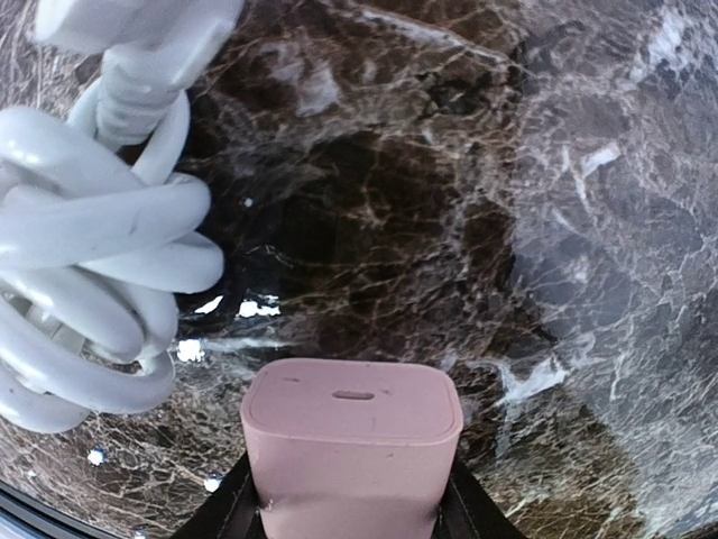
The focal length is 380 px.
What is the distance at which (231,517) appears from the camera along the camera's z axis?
6.6 centimetres

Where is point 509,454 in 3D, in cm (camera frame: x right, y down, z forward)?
(4.5, 5.1, 9.2)

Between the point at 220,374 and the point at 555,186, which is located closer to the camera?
the point at 555,186

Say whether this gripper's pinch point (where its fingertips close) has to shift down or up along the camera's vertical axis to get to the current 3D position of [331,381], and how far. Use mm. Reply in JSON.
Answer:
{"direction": "up", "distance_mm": 29}

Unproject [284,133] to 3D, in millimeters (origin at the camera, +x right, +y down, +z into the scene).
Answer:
(-13, -28, 73)

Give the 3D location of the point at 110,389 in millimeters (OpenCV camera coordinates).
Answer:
(-38, 19, 52)

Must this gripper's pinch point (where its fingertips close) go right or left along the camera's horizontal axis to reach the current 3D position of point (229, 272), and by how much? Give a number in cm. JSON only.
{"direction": "left", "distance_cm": 2.7}

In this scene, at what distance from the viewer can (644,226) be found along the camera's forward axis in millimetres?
71

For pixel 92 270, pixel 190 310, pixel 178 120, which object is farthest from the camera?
pixel 190 310

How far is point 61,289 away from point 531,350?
94 millimetres

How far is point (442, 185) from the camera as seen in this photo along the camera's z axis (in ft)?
0.242

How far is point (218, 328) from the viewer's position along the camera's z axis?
0.088 metres

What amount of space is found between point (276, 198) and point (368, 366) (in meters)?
0.041

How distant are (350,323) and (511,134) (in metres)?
0.053

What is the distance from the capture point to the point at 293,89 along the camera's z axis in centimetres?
7.0

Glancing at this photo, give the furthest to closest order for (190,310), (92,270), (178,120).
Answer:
(190,310) > (178,120) > (92,270)

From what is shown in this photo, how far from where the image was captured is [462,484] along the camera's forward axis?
0.074 meters

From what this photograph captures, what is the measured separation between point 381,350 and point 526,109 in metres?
0.061

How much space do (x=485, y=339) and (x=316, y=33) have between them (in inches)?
2.94

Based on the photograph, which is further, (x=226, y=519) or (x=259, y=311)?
(x=259, y=311)

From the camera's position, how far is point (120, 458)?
108 mm

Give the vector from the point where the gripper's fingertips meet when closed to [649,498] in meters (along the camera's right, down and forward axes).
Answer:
(0.114, 0.034, 0.004)

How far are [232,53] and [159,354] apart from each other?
64 millimetres

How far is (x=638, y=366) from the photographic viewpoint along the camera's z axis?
82 millimetres

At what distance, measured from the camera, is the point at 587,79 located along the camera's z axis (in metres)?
0.064

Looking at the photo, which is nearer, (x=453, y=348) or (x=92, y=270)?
(x=92, y=270)

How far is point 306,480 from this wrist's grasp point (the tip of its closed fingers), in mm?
27
